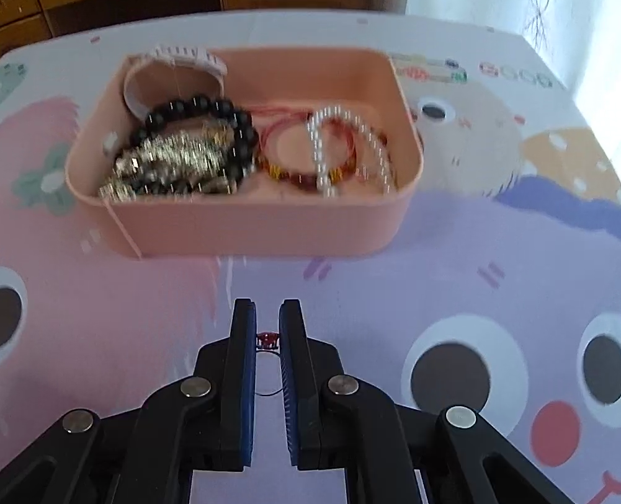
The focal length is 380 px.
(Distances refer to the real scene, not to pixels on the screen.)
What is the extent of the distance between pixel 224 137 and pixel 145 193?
0.193ft

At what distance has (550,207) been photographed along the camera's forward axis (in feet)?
0.71

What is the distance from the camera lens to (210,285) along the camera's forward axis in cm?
18.6

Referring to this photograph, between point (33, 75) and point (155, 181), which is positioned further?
point (33, 75)

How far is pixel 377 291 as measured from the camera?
0.19 metres

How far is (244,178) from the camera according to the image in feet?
0.71

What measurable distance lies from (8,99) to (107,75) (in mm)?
127

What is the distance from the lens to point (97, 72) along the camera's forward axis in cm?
29.1

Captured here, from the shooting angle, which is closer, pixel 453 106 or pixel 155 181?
pixel 155 181

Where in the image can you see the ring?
(267, 341)

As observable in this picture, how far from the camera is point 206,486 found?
0.14 metres

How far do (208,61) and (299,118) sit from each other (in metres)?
0.07

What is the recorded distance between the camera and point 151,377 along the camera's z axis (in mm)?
160

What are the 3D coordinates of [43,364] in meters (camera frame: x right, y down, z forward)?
(-0.136, 0.063, 0.157)

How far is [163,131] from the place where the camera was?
0.746 feet

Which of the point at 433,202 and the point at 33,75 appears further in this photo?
the point at 33,75

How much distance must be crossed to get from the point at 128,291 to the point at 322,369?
135 mm

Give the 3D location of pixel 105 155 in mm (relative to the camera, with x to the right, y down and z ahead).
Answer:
(-122, -57, 199)
